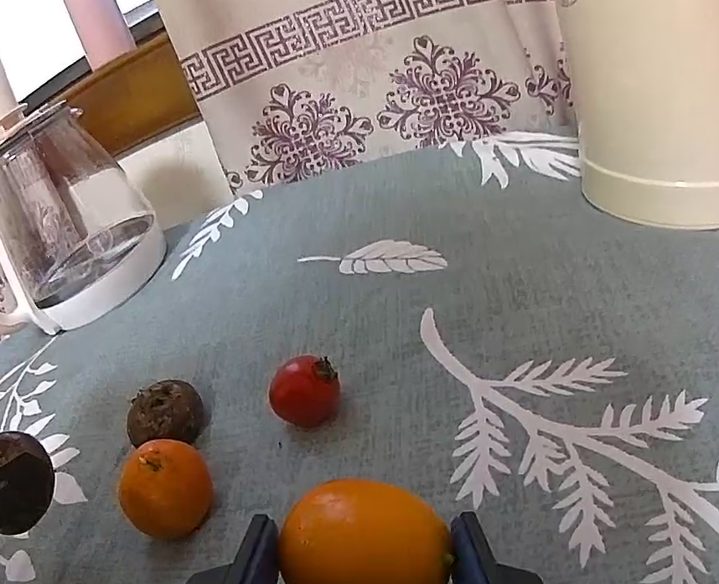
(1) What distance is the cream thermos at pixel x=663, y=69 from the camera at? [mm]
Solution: That's 226 millimeters.
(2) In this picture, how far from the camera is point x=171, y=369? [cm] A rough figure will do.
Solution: Close to 29 centimeters.
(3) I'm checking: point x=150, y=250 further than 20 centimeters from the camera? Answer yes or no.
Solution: yes
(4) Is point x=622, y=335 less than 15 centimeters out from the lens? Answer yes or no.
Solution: no
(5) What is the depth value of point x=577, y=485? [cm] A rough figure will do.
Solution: The camera is 15 centimeters from point x=577, y=485.
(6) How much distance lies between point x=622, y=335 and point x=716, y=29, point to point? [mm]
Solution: Straight line: 187 millimeters.
